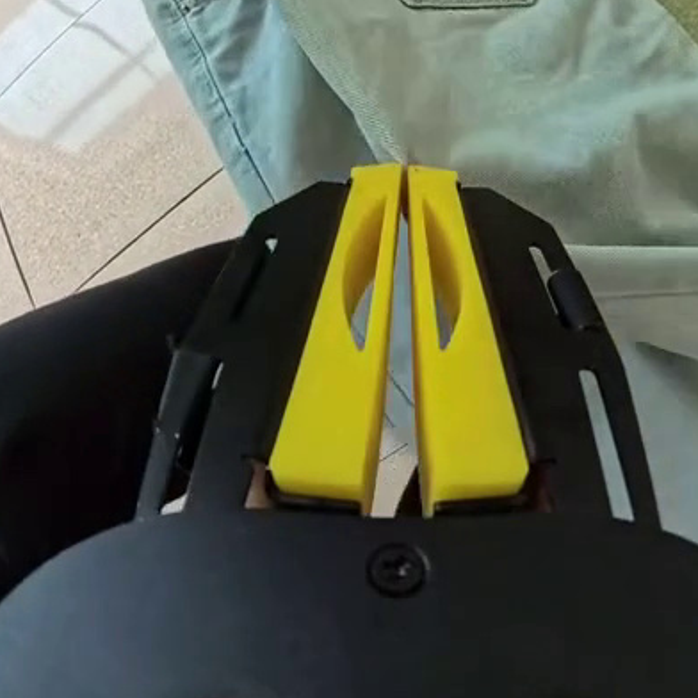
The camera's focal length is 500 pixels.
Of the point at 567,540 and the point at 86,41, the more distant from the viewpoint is the point at 86,41.
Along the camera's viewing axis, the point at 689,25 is 259 millimetres out.
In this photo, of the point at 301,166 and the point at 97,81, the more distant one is the point at 97,81.
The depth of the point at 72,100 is 971 millimetres.
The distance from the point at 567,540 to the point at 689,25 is 393 millimetres.
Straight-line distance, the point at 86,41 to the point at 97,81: 123 millimetres.
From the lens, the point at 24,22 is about 990 millimetres away.
